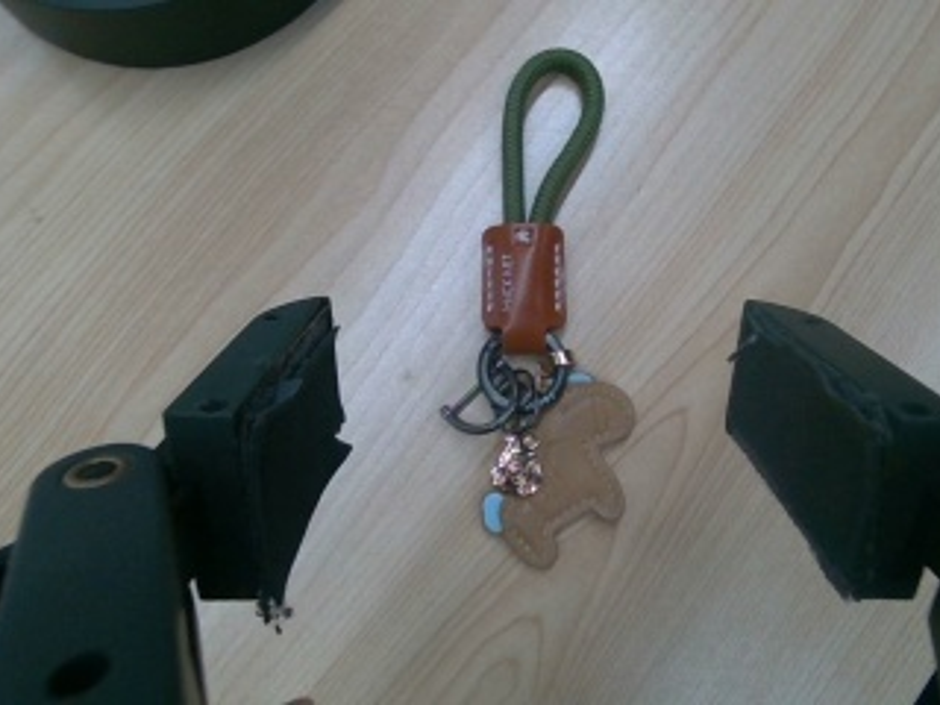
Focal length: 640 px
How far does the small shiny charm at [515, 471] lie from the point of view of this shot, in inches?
7.6 in or so.
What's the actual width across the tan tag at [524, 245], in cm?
2.5 cm, roughly.
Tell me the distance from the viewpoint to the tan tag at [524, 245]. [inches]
I'd say 7.7 in.
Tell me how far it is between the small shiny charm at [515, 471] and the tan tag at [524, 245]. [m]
Approximately 0.069 m.
